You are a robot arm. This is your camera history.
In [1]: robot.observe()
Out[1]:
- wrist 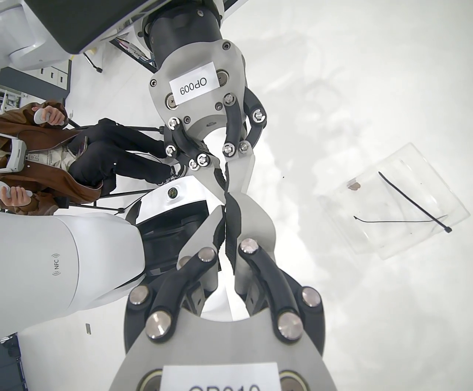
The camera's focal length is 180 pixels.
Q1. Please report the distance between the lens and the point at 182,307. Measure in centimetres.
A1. 6.7cm.

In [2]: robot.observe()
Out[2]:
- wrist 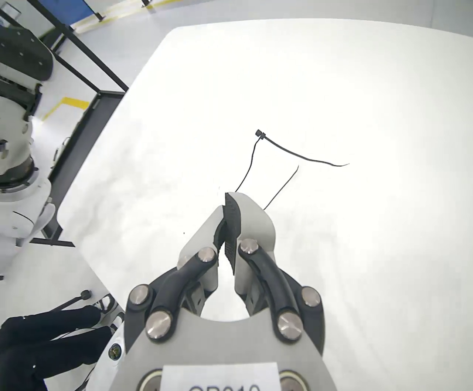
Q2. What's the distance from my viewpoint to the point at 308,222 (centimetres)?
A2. 21.7cm.

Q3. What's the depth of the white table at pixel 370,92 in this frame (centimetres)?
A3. 23.4cm.

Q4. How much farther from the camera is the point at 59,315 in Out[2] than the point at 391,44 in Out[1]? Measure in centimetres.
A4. 48.8cm.

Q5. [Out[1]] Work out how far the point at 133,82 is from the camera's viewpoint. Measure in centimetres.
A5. 143.7cm.

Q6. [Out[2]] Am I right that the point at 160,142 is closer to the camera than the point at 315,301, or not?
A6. No.

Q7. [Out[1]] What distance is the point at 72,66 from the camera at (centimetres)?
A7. 213.6cm.

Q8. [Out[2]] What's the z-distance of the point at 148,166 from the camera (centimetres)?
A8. 34.8cm.

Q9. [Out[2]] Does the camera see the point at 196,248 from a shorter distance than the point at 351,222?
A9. Yes.

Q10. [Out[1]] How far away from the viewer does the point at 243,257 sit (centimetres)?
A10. 8.3cm.

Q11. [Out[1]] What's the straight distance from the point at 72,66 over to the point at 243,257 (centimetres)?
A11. 336.2cm.

